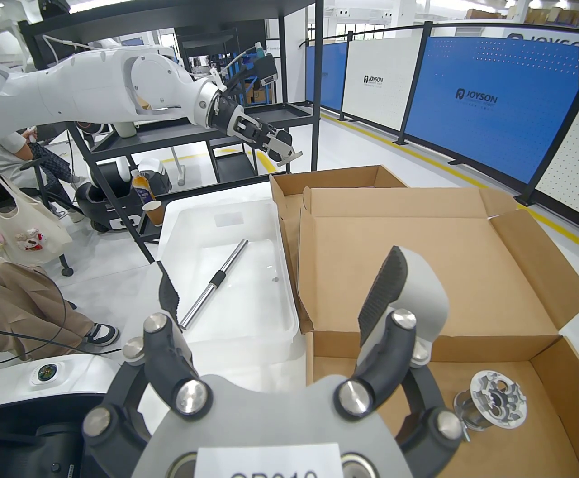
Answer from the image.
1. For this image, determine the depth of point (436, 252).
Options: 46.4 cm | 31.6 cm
31.6 cm
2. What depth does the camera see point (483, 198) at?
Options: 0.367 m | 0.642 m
0.367 m
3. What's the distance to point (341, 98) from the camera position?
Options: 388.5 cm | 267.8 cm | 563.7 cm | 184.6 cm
267.8 cm
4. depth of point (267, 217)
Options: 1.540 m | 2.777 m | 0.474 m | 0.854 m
0.474 m
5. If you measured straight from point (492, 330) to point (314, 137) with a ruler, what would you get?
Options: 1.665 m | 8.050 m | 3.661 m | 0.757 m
0.757 m
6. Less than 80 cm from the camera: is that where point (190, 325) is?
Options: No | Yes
Yes
